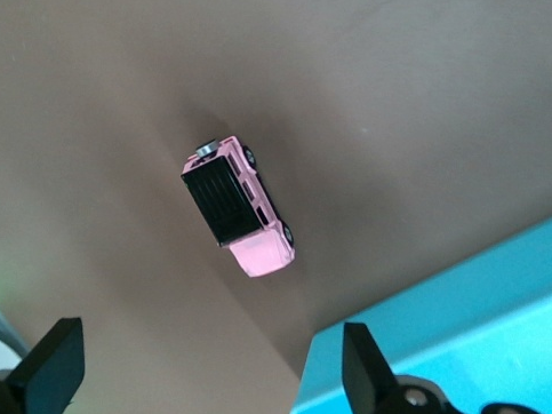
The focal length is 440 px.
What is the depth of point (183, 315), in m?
0.454
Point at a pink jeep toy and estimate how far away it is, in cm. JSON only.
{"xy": [222, 180], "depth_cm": 35.0}
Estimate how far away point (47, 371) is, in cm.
12.2
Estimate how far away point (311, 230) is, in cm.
40.2
